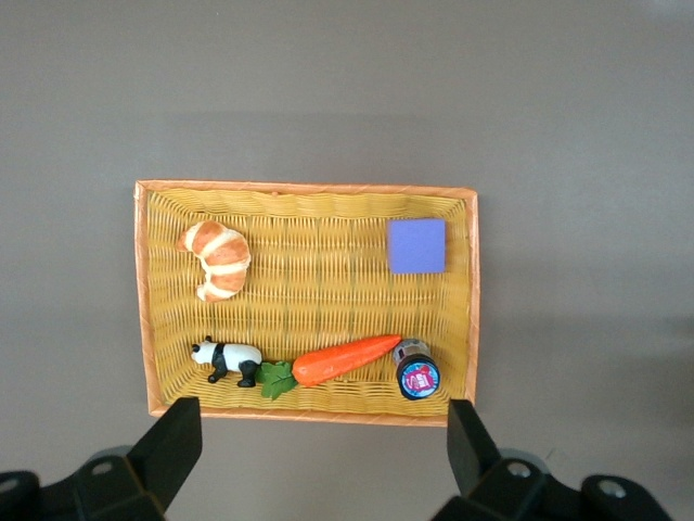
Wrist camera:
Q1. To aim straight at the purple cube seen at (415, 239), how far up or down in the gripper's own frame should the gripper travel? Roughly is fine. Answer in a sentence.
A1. The gripper's vertical error to the purple cube seen at (415, 239), expressed in its own frame, is 64 mm up.

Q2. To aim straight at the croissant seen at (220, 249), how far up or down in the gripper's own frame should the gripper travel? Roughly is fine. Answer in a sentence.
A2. The gripper's vertical error to the croissant seen at (220, 249), expressed in its own frame, is 52 mm up.

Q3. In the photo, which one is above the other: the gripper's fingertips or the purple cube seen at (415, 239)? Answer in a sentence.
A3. In the photo, the purple cube seen at (415, 239) is above the gripper's fingertips.

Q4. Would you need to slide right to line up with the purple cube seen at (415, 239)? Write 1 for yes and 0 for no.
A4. 1

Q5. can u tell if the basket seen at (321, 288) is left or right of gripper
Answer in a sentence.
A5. To grasp the basket seen at (321, 288), the jaws have to slide left.

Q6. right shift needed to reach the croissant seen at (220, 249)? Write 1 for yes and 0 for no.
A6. 0

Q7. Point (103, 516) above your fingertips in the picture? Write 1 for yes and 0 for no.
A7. 0.

